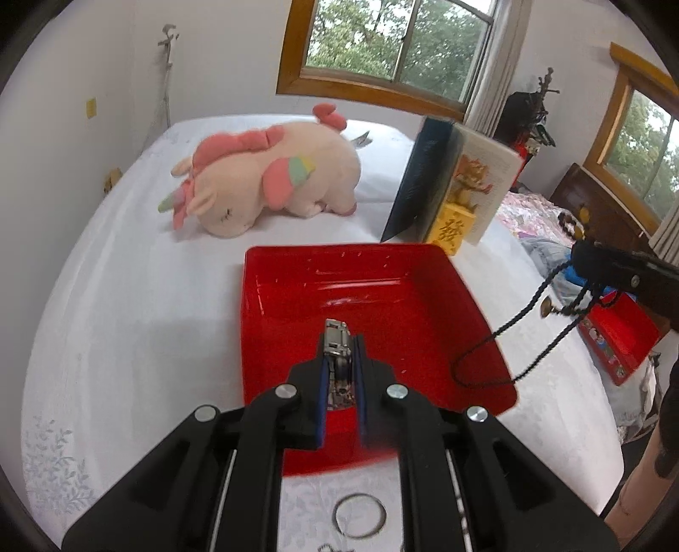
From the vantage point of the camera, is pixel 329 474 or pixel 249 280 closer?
pixel 329 474

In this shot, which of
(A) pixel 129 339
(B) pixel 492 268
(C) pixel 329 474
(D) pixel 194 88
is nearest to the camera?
(C) pixel 329 474

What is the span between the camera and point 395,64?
1390mm

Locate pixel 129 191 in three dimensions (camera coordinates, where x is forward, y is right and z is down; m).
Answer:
(0.424, -0.480, -0.201)

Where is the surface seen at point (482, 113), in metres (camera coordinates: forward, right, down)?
(1.526, 1.121, -1.315)

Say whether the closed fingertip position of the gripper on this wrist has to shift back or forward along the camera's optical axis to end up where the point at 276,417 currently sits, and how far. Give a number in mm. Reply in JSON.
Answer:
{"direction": "back", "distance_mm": 63}

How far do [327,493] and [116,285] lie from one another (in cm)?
37.5

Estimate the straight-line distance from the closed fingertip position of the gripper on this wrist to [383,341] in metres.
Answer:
0.180

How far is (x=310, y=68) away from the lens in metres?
1.303

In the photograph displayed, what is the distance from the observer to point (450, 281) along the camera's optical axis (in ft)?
1.015

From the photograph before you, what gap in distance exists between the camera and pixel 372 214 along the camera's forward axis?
18.73 inches

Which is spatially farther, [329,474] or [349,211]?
[349,211]

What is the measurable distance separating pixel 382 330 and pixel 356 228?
19.7cm

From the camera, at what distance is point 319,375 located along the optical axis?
0.092 m

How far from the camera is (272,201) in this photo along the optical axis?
0.311m

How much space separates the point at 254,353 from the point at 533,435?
36.2 cm

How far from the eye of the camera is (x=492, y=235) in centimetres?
52.0

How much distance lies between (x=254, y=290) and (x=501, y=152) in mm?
445

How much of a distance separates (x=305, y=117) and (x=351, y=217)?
75.4cm

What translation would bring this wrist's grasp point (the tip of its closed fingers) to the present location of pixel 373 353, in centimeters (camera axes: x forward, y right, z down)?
(15.5, 3.7, 4.8)

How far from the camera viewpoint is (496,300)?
37.9 cm

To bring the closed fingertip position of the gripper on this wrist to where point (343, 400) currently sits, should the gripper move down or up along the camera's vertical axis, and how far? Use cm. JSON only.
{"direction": "down", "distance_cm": 1.9}

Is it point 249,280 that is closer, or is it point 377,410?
point 377,410

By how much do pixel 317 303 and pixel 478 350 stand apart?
0.202 meters

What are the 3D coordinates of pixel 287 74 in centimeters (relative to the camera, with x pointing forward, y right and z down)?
(124.5, -33.4, -129.1)

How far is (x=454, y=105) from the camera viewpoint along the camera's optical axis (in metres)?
1.654

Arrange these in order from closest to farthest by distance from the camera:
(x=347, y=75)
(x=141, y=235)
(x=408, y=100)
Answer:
(x=141, y=235) → (x=347, y=75) → (x=408, y=100)
